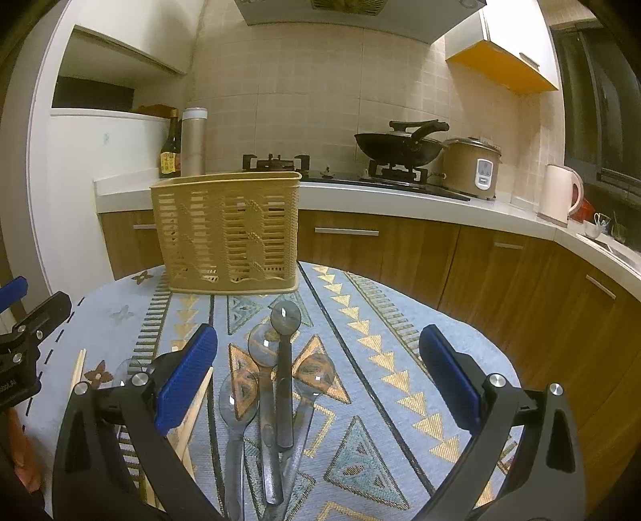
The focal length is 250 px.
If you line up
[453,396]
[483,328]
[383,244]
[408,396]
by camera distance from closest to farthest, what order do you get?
1. [453,396]
2. [408,396]
3. [383,244]
4. [483,328]

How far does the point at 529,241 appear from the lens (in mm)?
572

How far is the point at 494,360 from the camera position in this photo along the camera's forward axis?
0.21m

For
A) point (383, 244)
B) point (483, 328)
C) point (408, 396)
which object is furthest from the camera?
point (483, 328)

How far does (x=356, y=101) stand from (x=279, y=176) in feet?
2.84

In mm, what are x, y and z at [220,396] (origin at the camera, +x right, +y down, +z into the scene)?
(-83, 113, 170)

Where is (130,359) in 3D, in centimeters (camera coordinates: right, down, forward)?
(-19.4, 10.1, 18.2)

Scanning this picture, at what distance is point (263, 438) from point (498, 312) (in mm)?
857

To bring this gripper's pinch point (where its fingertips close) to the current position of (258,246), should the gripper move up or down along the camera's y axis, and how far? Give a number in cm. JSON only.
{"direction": "up", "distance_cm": 5.3}

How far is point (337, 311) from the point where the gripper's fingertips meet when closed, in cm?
16.3

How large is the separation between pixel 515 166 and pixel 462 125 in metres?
0.44

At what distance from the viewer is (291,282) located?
1.047 ft

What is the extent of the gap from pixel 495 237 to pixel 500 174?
802mm

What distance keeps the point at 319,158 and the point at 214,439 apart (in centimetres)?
105.7

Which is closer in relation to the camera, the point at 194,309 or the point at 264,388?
the point at 264,388

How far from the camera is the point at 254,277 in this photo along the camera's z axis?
30.2 centimetres

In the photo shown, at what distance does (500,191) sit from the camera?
107.1cm

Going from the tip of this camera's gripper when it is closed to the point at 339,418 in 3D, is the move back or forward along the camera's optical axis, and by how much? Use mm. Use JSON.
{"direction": "forward", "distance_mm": 34}

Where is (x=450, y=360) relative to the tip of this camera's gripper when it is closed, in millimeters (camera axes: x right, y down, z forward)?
(48, 1, -51)

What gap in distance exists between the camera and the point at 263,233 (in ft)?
0.92

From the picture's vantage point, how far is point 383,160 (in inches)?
29.93

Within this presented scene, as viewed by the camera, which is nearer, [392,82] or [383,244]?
[383,244]

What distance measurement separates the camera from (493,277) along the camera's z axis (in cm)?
62.3

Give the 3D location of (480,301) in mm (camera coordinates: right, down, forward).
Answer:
(511, 131, 658)

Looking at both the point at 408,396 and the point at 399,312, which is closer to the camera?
the point at 408,396

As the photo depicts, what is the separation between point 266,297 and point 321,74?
102.3 centimetres

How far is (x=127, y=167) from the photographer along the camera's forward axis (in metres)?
0.58
